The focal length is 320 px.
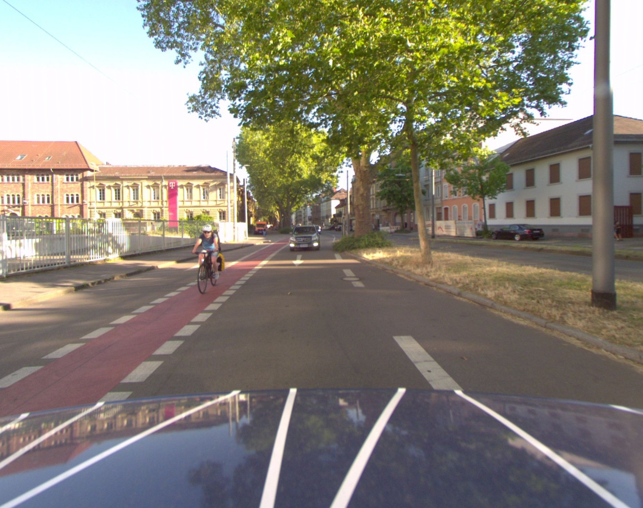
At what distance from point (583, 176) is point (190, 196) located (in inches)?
1995

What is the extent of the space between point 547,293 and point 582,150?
3062cm

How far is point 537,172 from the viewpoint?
3413cm

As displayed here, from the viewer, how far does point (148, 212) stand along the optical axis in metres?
51.3

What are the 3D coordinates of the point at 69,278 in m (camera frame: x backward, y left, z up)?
(-10.01, 8.35, -0.83)

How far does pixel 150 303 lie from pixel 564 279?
33.9 feet

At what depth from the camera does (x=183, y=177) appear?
51.6 meters

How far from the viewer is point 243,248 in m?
25.4

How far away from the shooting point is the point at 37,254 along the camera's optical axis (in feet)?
49.3

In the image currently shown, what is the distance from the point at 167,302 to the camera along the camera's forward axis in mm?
7274

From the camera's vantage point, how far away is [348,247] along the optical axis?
17.7 m

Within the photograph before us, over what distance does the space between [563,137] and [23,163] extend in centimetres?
7430

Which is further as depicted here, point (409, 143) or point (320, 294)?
point (409, 143)

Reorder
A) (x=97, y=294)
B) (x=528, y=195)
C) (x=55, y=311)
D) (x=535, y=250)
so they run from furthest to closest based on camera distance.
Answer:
(x=528, y=195) → (x=535, y=250) → (x=97, y=294) → (x=55, y=311)

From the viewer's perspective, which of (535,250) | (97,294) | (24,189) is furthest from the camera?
(24,189)

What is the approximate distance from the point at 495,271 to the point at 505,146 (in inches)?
1578

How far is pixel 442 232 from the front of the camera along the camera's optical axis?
40.7 m

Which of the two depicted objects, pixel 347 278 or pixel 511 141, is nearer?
pixel 347 278

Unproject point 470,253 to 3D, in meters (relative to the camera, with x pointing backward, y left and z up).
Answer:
(-18.17, -7.94, 0.09)

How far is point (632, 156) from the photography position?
91.4 ft

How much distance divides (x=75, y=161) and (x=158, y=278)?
54.9 meters

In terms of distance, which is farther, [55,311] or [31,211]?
[31,211]

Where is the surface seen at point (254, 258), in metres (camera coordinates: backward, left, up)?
(-17.02, 3.66, -0.20)
